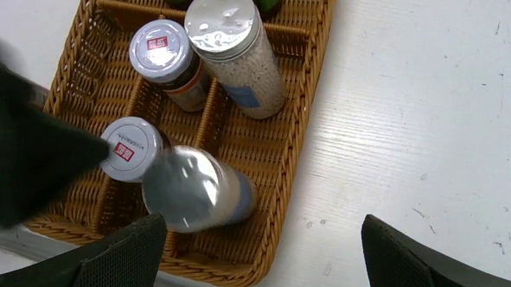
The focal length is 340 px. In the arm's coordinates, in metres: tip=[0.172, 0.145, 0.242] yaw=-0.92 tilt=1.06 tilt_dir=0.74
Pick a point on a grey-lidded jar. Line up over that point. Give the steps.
Grey-lidded jar: at (199, 193)
Spot straight below the gripper: (305, 234)
Error right in the image ≈ -0.060 m
Error up in the image ≈ 0.025 m
Image right, in the arm's axes = (cos(yaw), sin(yaw)) = (cos(-0.92), sin(-0.92)) = (0.606, -0.796)
Image up, in the arm's axes = (-sin(yaw), cos(yaw)) = (0.796, 0.606)
Move = error right * image right + error up * image up = -0.060 * (0.606, -0.796) + 0.025 * (0.796, 0.606) = (-0.016, 0.063) m
Target = tip + move = (0.172, 0.145) + (-0.016, 0.063) = (0.156, 0.208) m
Distance to move = sqrt((-0.016)^2 + 0.063^2) = 0.065 m
Already lined up (within 0.02 m)? 0.065 >= 0.02, so no
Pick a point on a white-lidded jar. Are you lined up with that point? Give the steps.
White-lidded jar: at (223, 26)
Spot straight below the gripper: (305, 234)
Error right in the image ≈ -0.048 m
Error up in the image ≈ 0.151 m
Image right, in the arm's axes = (cos(yaw), sin(yaw)) = (cos(-0.92), sin(-0.92)) = (0.606, -0.796)
Image up, in the arm's axes = (-sin(yaw), cos(yaw)) = (0.796, 0.606)
Move = error right * image right + error up * image up = -0.048 * (0.606, -0.796) + 0.151 * (0.796, 0.606) = (0.091, 0.130) m
Target = tip + move = (0.172, 0.145) + (0.091, 0.130) = (0.263, 0.275) m
Distance to move = sqrt(0.091^2 + 0.130^2) = 0.159 m
Lined up (within 0.02 m)? 0.159 >= 0.02, so no
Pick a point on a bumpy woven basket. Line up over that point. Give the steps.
Bumpy woven basket: at (97, 89)
Spot straight below the gripper: (305, 234)
Error right in the image ≈ -0.262 m
Error up in the image ≈ 0.181 m
Image right, in the arm's axes = (cos(yaw), sin(yaw)) = (cos(-0.92), sin(-0.92)) = (0.606, -0.796)
Image up, in the arm's axes = (-sin(yaw), cos(yaw)) = (0.796, 0.606)
Move = error right * image right + error up * image up = -0.262 * (0.606, -0.796) + 0.181 * (0.796, 0.606) = (-0.015, 0.318) m
Target = tip + move = (0.172, 0.145) + (-0.015, 0.318) = (0.157, 0.463) m
Distance to move = sqrt((-0.015)^2 + 0.318^2) = 0.318 m
Already lined up (within 0.02 m)? 0.318 >= 0.02, so no
